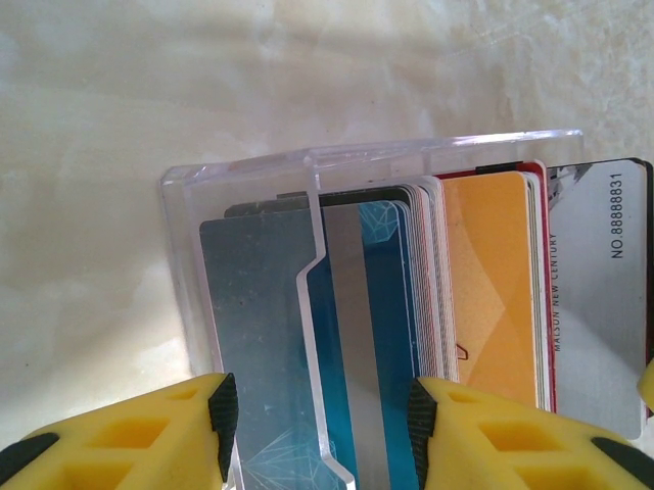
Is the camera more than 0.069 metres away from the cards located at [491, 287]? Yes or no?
yes

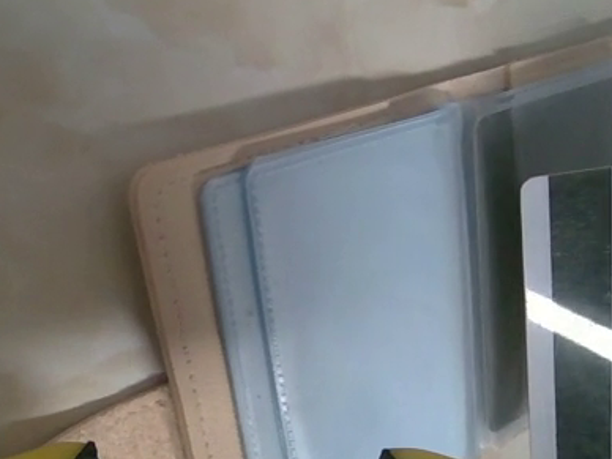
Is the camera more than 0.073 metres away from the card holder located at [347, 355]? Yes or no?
yes

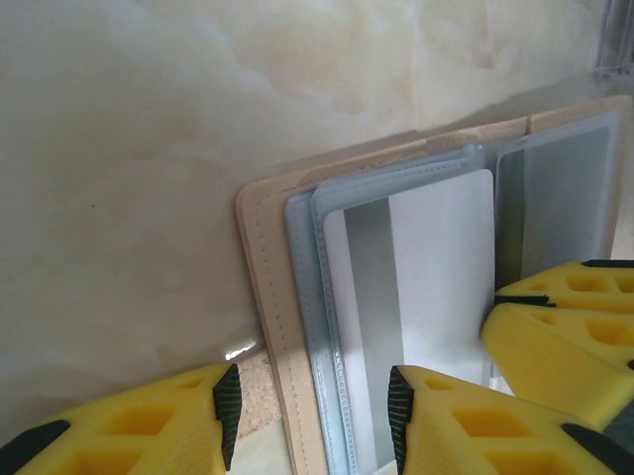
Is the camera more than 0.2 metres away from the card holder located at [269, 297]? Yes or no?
no

